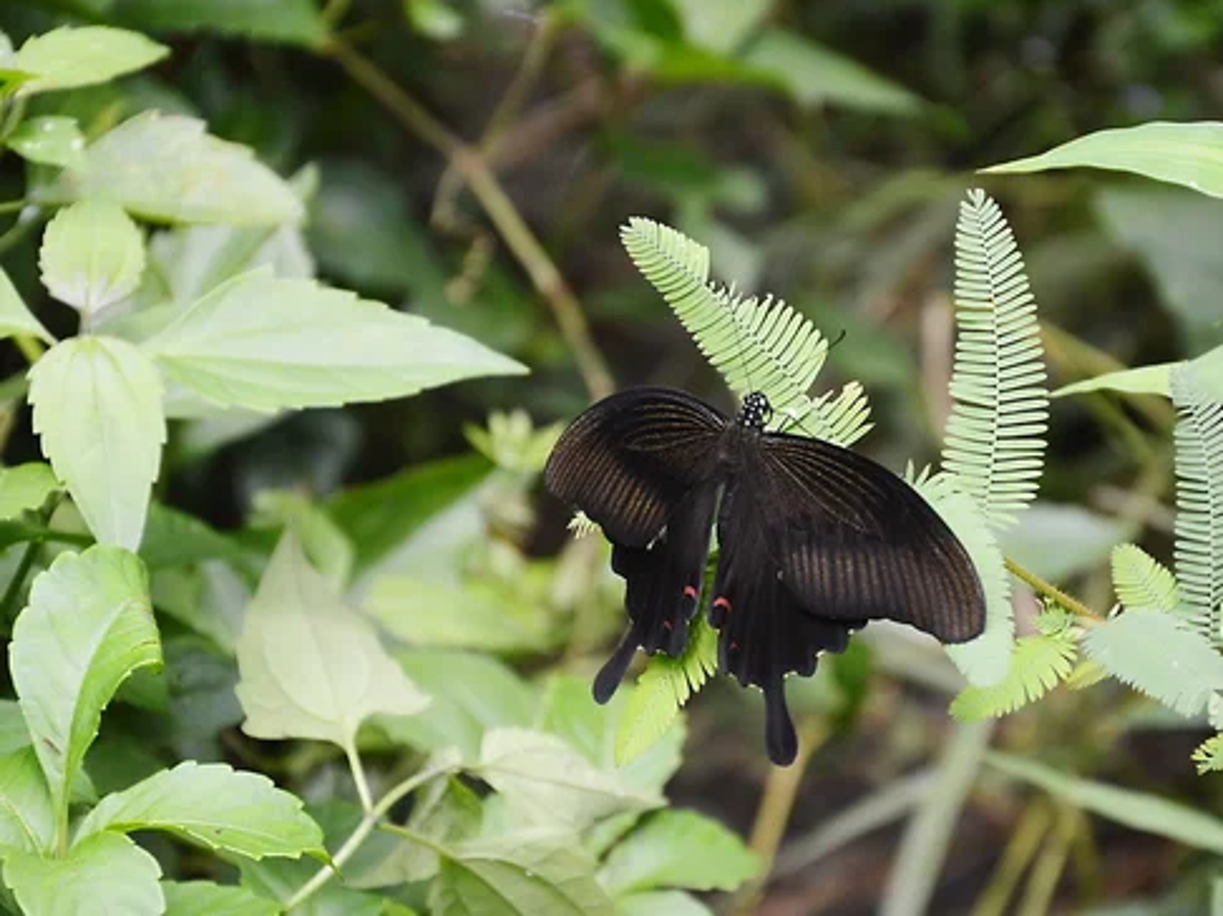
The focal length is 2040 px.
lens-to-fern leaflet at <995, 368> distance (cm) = 49
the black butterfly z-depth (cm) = 48
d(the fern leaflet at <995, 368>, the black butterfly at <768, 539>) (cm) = 7
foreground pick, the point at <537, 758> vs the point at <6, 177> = point at <537, 758>
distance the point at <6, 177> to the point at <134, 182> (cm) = 19
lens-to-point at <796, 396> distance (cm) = 50
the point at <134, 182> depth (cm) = 59
